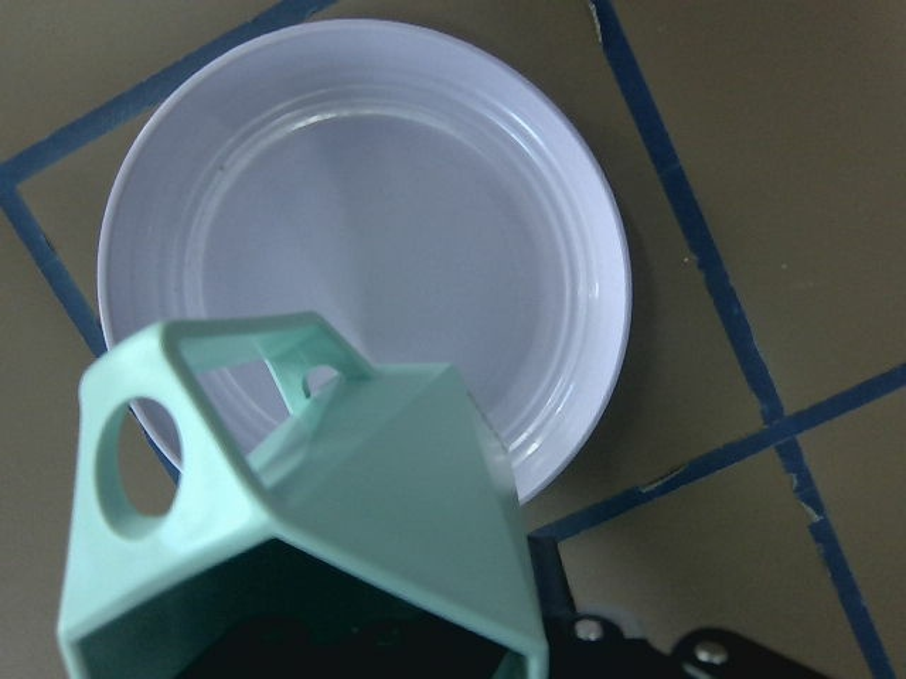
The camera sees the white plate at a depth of 10.1 in.
